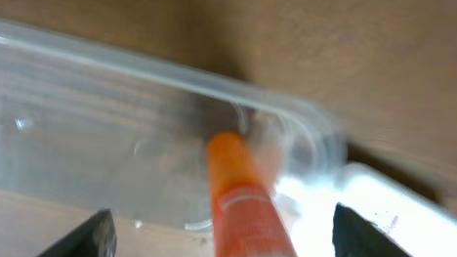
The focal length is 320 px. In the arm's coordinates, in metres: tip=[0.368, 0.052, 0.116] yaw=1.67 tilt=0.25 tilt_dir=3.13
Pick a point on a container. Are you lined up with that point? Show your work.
Container: at (62, 121)
Spot straight below the gripper: (206, 133)
Offset right in the image ≈ -0.095 m
Offset up in the image ≈ 0.006 m
Image right, in the arm's axes = (cos(yaw), sin(yaw)) = (cos(1.67), sin(1.67)) = (-0.099, 0.995)
Image up, in the arm's axes = (-sin(yaw), cos(yaw)) = (-0.995, -0.099)
Move = offset right · image right + offset up · image up = -0.095 · (-0.099, 0.995) + 0.006 · (-0.995, -0.099) = (0.003, -0.095) m
Target = tip + move = (0.368, 0.052) + (0.003, -0.095) = (0.371, -0.043) m
Distance to move = √(0.003² + (-0.095)²) = 0.095 m
Lined up (within 0.02 m)? 0.095 ≥ 0.02, so no
